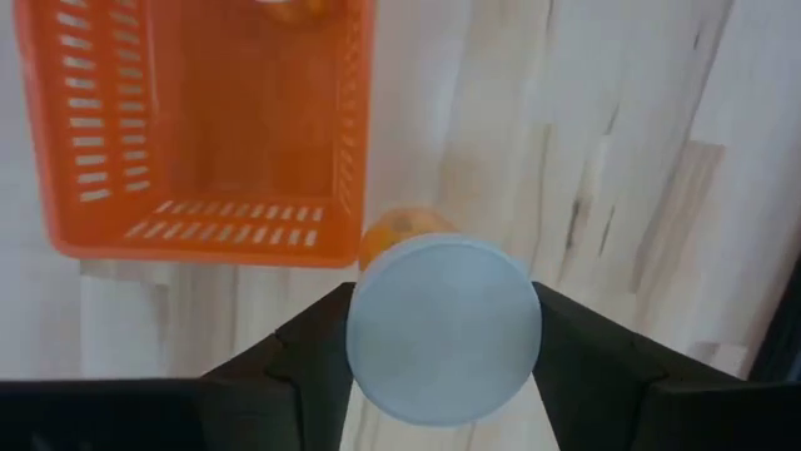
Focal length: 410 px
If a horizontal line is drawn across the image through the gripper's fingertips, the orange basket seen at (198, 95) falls above it.
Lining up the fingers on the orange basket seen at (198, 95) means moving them 10.6 cm to the left and 4.7 cm up.
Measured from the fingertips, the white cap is 2.1 cm away.
